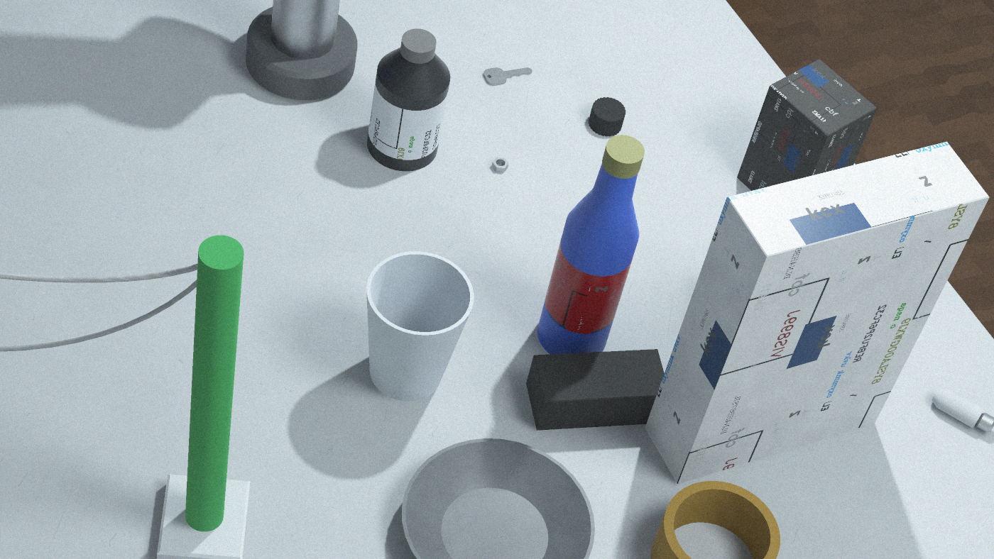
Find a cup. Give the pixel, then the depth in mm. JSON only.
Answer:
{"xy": [414, 306], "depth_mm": 1600}

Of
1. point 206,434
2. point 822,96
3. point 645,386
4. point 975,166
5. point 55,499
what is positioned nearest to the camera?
point 206,434

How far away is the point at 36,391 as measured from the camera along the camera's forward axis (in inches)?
60.94

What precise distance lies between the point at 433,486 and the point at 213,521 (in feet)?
0.577

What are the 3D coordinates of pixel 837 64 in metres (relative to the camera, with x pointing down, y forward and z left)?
(-0.346, 3.154, -0.549)

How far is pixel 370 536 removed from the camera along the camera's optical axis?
59.37 inches

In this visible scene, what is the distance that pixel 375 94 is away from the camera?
171.6 centimetres

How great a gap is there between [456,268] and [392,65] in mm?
229

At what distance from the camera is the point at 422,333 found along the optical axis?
4.952 ft

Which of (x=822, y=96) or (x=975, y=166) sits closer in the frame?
(x=822, y=96)

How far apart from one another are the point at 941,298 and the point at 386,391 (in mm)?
522

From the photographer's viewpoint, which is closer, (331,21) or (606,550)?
(606,550)

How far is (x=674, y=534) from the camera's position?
149.3 centimetres

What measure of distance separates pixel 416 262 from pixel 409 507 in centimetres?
20.0

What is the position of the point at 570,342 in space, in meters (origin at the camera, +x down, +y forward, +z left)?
(0.052, 1.627, -0.061)

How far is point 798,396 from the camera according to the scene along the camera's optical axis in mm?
1553

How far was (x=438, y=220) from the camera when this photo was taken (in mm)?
1727

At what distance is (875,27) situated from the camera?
322.8cm

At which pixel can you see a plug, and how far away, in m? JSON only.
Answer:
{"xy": [963, 409], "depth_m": 1.655}
